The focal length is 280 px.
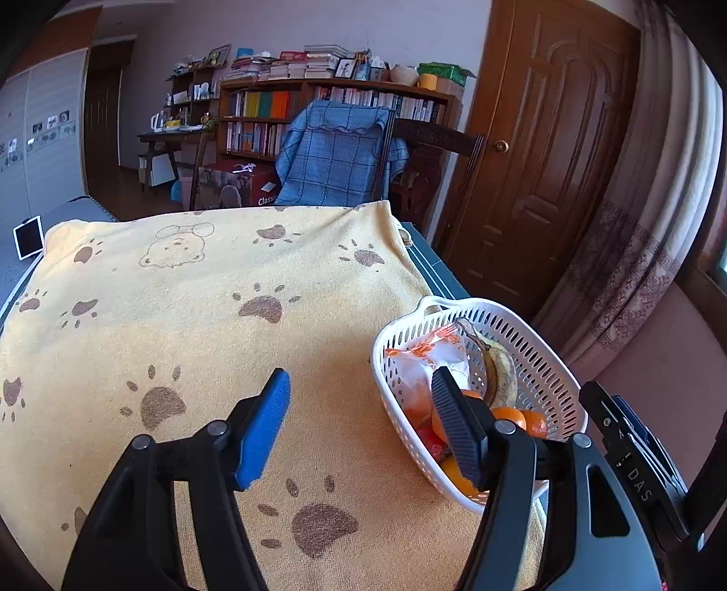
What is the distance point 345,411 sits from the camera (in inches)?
8.58

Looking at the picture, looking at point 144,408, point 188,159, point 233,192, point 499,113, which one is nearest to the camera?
point 144,408

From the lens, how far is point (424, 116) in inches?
43.23

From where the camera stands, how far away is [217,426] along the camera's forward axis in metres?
0.073

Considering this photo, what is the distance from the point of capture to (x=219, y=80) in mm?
1576

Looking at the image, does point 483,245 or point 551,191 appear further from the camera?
point 483,245

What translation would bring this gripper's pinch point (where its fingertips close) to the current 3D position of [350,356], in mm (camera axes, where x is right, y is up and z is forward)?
(-10, -18, 130)

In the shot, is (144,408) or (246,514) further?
(144,408)

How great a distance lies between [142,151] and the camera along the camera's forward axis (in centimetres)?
220.8

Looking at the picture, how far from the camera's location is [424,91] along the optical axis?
0.978 m

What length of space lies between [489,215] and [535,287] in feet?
1.627

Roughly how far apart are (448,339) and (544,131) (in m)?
1.422

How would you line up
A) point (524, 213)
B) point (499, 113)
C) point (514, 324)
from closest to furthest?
point (514, 324), point (499, 113), point (524, 213)

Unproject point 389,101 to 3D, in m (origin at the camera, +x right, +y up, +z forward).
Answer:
(0.139, 0.984, 1.129)

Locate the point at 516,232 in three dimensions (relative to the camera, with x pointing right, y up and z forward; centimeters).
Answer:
(84.2, 36.4, 131.7)

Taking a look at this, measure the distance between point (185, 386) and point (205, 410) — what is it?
0.101 ft

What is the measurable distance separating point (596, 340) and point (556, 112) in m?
1.093

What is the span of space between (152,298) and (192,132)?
199.6cm

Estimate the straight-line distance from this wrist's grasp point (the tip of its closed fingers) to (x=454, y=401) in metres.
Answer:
0.052

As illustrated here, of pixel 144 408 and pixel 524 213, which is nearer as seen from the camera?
pixel 144 408

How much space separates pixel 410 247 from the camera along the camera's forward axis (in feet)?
1.531

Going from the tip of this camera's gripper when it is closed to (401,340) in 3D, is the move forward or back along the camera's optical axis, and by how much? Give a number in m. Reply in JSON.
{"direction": "forward", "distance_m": 0.083}

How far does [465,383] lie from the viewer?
0.664 ft

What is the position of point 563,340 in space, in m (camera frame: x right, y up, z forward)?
(0.954, -0.188, 1.058)

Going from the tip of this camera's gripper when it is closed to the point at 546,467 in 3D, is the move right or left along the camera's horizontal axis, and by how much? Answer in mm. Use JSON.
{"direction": "right", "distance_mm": 56}

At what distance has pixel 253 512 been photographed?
14.0cm

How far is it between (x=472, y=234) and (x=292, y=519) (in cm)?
155.4
